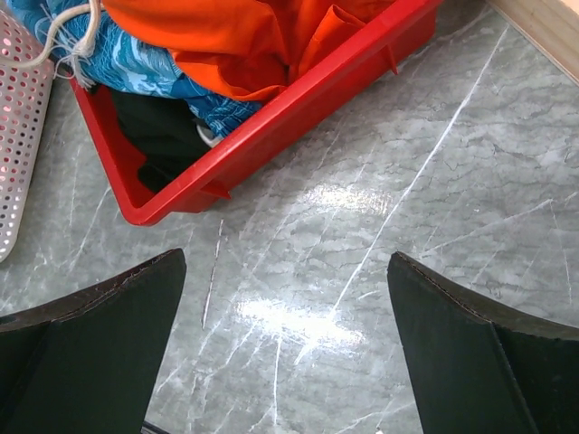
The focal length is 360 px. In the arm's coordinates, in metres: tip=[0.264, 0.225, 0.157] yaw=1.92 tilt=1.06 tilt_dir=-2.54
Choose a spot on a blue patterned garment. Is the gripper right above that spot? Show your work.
Blue patterned garment: at (125, 63)
Going straight down, the gripper lands at: (366, 261)
Error right in the image ≈ -0.131 m
Error up in the image ≈ 0.131 m
Image right, in the arm's axes = (cos(yaw), sin(yaw)) = (cos(1.92), sin(1.92)) = (-0.342, 0.940)
Image up, in the arm's axes = (-sin(yaw), cos(yaw)) = (-0.940, -0.342)
Move = error right × image right + error up × image up = -0.131 × (-0.342, 0.940) + 0.131 × (-0.940, -0.342) = (-0.078, -0.168) m
Target = tip + move = (0.264, 0.225) + (-0.078, -0.168) = (0.186, 0.057) m
Distance to move = √((-0.078)² + (-0.168)²) = 0.185 m
Lined up (within 0.02 m)? 0.185 ≥ 0.02, so no
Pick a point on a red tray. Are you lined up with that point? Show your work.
Red tray: at (404, 26)
Going straight down, the gripper lands at: (366, 261)
Error right in the image ≈ 0.044 m
Error up in the image ≈ 0.144 m
Image right, in the arm's axes = (cos(yaw), sin(yaw)) = (cos(1.92), sin(1.92)) = (-0.342, 0.940)
Image up, in the arm's axes = (-sin(yaw), cos(yaw)) = (-0.940, -0.342)
Move = error right × image right + error up × image up = 0.044 × (-0.342, 0.940) + 0.144 × (-0.940, -0.342) = (-0.150, -0.008) m
Target = tip + move = (0.264, 0.225) + (-0.150, -0.008) = (0.114, 0.217) m
Distance to move = √((-0.150)² + (-0.008)²) = 0.150 m
Lined up (within 0.02 m)? 0.150 ≥ 0.02, so no
